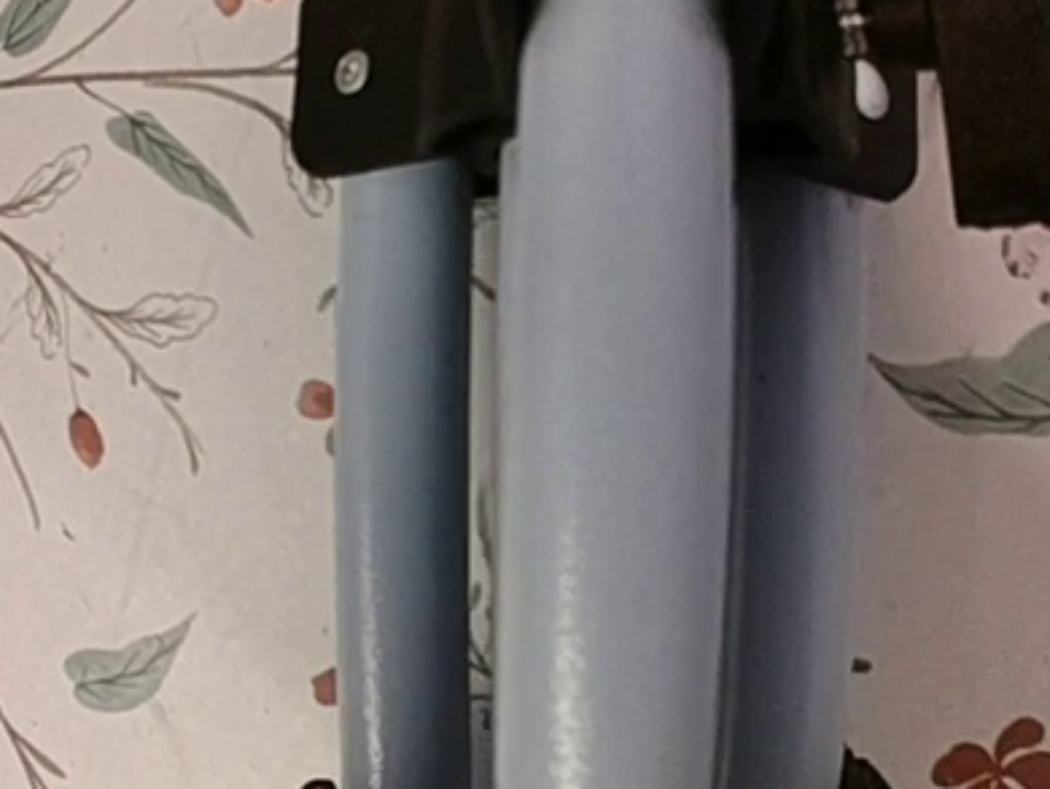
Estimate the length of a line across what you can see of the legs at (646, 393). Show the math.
Real span ~ 1.3 cm
Endpoints: (500, 392), (734, 394)
Span in pixels = sqrt((734 - 500)**2 + (394 - 392)**2) = 234 px
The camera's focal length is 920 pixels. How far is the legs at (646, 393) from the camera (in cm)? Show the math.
Depth = focal length * real span / span in pixels = 920 * 1.3 / 234 = 5.1 cm
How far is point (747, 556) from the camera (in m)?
0.072
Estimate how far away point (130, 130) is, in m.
0.116
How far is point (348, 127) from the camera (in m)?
0.081
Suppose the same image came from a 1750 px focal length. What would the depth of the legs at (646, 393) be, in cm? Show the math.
Depth = focal length * real span / span in pixels = 1750 * 1.3 / 234 = 9.7 cm
